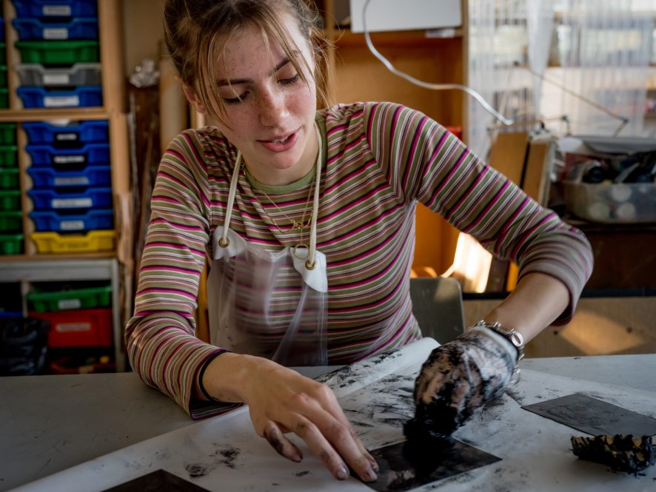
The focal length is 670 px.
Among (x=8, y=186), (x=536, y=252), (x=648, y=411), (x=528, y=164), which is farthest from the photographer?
(x=8, y=186)

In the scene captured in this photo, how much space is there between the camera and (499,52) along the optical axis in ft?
8.55

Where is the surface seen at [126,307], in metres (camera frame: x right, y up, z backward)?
(-0.82, -0.25, -2.73)

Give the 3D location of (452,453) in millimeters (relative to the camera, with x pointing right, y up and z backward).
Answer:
(132, -221, -717)

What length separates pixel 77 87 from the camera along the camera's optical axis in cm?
262

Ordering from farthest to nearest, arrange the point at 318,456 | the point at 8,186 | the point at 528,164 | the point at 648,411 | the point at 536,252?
the point at 8,186
the point at 528,164
the point at 536,252
the point at 648,411
the point at 318,456

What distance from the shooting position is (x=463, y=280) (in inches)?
89.1

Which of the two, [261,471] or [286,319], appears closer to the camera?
[261,471]

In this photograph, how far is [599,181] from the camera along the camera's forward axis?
2072 mm

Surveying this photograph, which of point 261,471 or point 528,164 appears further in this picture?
point 528,164

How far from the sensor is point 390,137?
1111mm

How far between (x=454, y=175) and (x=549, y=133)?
4.57ft

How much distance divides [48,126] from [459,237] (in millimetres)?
1634

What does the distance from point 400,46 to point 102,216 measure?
1.37 m

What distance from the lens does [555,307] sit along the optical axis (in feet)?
3.09

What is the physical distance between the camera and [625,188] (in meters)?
2.03

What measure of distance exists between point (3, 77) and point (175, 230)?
1950 mm

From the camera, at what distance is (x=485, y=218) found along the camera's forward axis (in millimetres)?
1065

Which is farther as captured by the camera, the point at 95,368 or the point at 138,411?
the point at 95,368

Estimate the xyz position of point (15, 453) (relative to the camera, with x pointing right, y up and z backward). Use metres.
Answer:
(-0.36, -0.24, -0.77)

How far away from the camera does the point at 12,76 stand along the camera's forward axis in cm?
257

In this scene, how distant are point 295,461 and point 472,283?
160cm

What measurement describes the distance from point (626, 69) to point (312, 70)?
196cm
